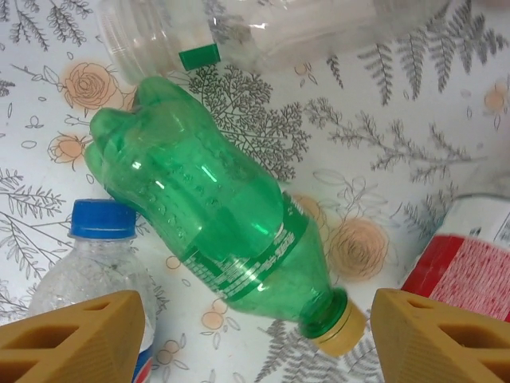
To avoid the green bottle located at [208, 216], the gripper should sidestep right.
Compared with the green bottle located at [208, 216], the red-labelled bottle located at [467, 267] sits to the right in the photo.
